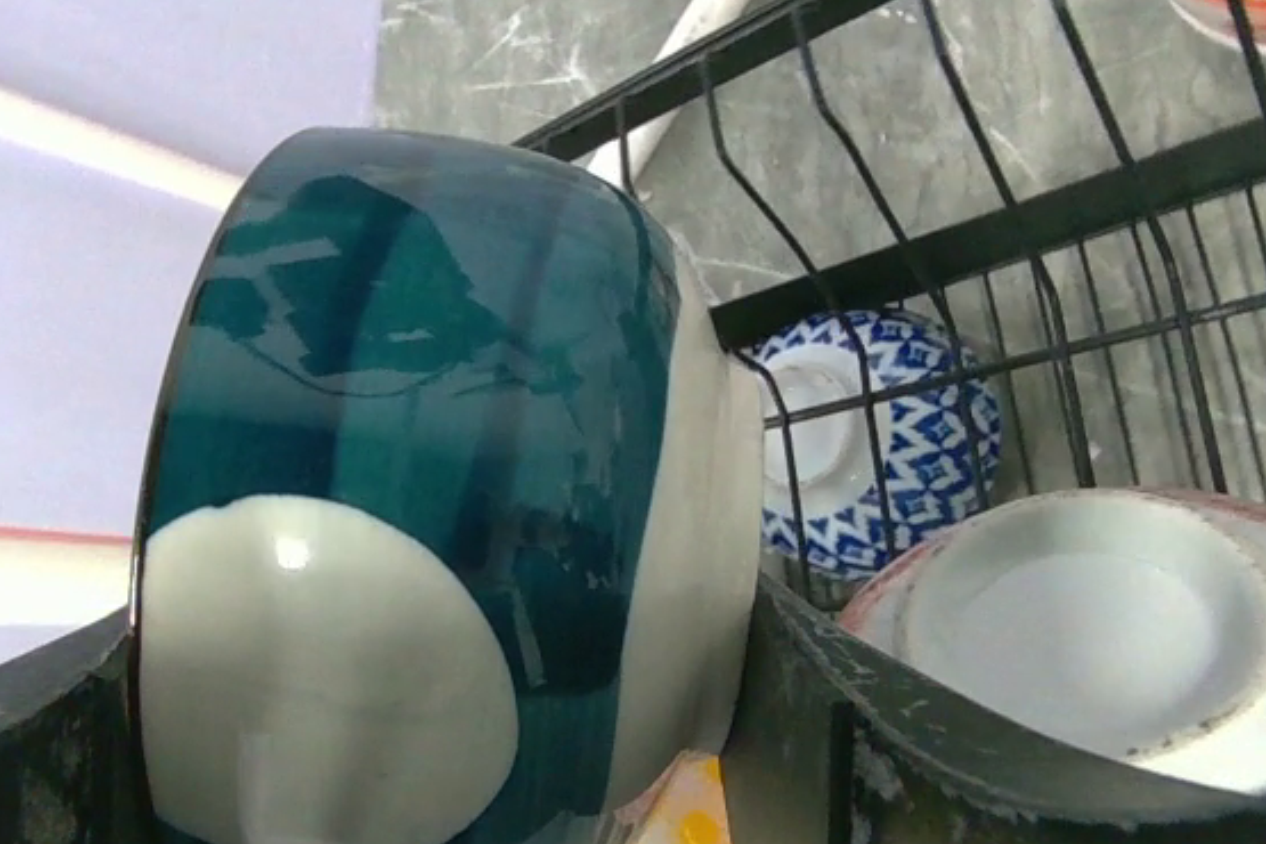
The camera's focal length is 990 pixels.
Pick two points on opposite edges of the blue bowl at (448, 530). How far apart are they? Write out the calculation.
Physical size ~ 6.9 cm
Edges: (143, 506), (752, 582)
Apparent size = sqrt((752 - 143)**2 + (582 - 506)**2) = 614 px
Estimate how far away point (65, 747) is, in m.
0.083
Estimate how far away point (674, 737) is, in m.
0.111
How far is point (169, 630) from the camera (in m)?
0.093
